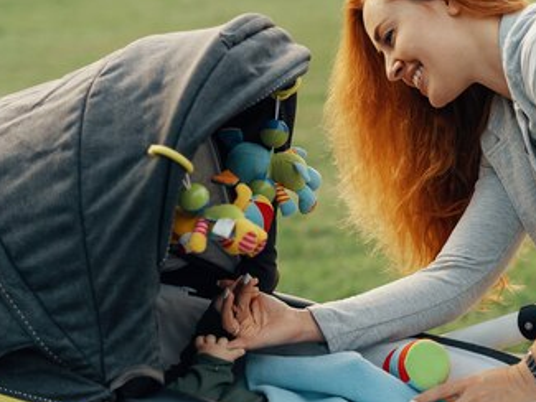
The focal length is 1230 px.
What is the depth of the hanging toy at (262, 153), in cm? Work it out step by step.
Opposite edges: (289, 86), (289, 217)
Actual size ≈ 30.3 cm
Apparent size = 217 - 86 = 131 px
Distance = focal length * actual size / apparent size = 1230 * 30.3 / 131 = 284.5 cm
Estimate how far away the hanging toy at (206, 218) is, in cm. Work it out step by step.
Opposite edges: (148, 154), (272, 204)
Actual size ≈ 27.0 cm
Apparent size = sqrt((272 - 148)^2 + (204 - 154)^2) = 134 px
Distance = focal length * actual size / apparent size = 1230 * 27.0 / 134 = 247.8 cm
